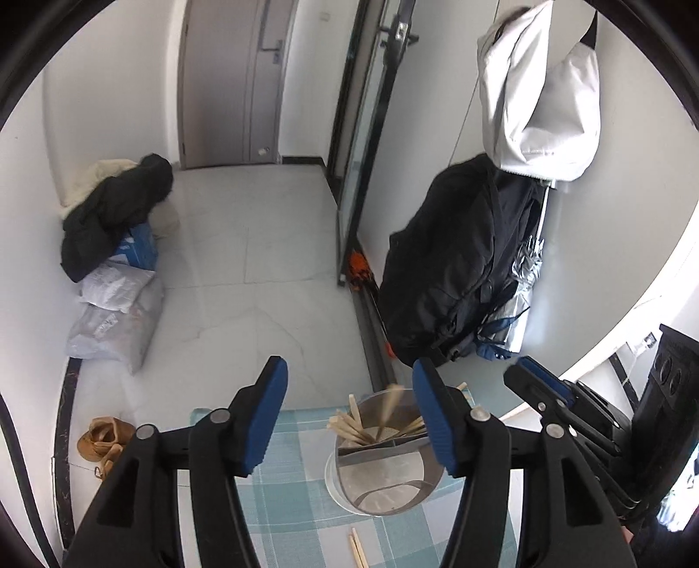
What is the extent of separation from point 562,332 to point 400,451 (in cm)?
32.9

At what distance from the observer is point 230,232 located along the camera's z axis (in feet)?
4.242

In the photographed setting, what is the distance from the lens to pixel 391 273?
653mm

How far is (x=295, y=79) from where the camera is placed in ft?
4.966

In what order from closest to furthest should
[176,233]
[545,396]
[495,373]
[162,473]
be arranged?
[162,473], [545,396], [495,373], [176,233]

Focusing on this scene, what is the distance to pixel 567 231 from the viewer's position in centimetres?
31.2

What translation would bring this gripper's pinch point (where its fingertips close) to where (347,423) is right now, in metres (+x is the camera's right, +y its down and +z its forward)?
(0.000, 0.064, 0.065)

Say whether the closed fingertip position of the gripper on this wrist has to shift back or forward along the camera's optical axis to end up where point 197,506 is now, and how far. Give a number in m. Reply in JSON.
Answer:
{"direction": "back", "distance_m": 0.087}

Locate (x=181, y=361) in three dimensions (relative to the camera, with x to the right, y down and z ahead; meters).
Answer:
(-0.573, 0.215, 0.775)

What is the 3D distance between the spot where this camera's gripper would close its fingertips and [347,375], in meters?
0.777

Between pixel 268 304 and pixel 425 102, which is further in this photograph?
pixel 268 304

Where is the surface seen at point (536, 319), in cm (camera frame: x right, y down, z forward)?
(33.0, 3.8, 39.1)

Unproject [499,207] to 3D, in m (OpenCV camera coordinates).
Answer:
(0.214, -0.129, 0.326)

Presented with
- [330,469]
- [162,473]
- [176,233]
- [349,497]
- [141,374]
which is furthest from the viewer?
[176,233]

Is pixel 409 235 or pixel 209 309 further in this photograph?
pixel 209 309

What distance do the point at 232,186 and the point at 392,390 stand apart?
6.193 ft

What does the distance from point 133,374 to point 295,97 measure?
6.832 ft

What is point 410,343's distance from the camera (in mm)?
522

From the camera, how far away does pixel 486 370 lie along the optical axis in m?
0.519

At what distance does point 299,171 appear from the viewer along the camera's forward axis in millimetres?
1979

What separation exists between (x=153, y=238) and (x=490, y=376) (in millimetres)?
1390

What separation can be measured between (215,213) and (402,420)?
5.135ft

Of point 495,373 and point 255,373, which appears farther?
point 255,373

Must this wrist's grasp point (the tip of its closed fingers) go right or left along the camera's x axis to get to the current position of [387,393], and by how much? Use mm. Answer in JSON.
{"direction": "right", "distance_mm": 33}

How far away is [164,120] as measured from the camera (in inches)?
52.88

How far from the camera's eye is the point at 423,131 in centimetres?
65.9

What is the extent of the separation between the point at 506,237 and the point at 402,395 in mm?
274
